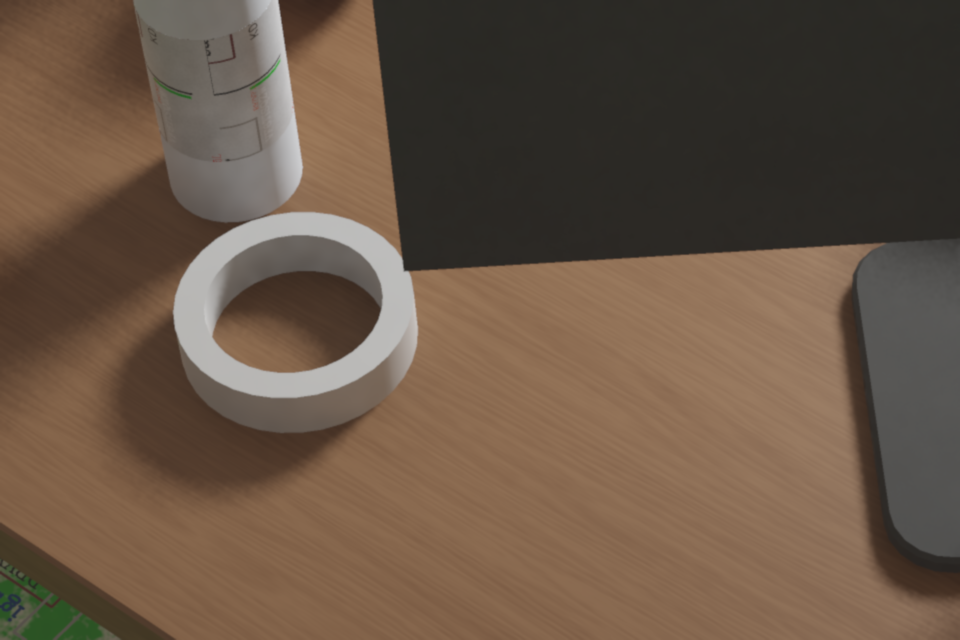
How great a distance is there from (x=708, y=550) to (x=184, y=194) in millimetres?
295

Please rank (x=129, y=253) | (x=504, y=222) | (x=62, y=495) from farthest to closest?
1. (x=129, y=253)
2. (x=62, y=495)
3. (x=504, y=222)

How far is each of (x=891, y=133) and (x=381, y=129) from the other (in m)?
0.32

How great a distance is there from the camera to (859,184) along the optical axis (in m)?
1.14

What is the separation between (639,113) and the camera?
3.627 ft

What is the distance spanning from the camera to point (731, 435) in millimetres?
1251

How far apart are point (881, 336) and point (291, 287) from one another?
0.26m

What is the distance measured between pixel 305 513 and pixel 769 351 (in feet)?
0.69

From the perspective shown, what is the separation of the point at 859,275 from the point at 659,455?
0.404ft

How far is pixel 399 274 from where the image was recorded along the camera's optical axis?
1284 millimetres

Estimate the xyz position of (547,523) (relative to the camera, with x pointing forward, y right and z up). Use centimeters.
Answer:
(122.7, 2.7, -8.3)

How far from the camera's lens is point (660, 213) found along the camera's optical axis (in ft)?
3.77

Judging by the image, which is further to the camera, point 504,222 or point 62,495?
point 62,495

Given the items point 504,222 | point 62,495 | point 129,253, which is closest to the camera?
point 504,222

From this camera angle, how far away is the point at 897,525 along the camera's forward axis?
1205 millimetres

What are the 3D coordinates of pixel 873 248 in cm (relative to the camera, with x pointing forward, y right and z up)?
(131.0, 17.1, 3.1)

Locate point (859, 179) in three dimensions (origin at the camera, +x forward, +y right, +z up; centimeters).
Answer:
(113.7, 14.3, 5.3)

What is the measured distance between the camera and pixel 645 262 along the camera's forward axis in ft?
4.31

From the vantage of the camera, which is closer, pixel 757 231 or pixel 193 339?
pixel 757 231

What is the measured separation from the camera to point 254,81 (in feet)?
4.20

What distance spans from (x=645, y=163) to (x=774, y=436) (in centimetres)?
17.3

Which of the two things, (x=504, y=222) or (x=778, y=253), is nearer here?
(x=504, y=222)

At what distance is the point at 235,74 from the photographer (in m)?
1.27
